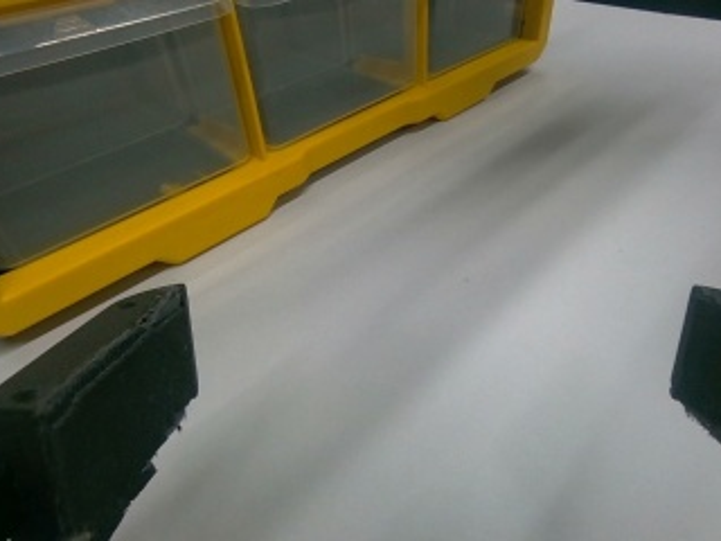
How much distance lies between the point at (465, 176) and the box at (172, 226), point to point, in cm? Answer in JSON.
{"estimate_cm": 15.3}

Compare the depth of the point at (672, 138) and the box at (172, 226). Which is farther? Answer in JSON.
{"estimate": "point at (672, 138)"}

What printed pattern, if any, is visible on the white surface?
None; it is plain

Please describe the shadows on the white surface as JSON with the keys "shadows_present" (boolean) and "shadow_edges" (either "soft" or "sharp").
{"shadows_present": true, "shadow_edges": "soft"}

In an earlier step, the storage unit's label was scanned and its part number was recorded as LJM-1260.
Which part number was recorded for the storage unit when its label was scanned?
LJM-1260

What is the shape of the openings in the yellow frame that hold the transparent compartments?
The openings are roughly rectangular.

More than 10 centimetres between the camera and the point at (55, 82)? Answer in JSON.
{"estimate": true}

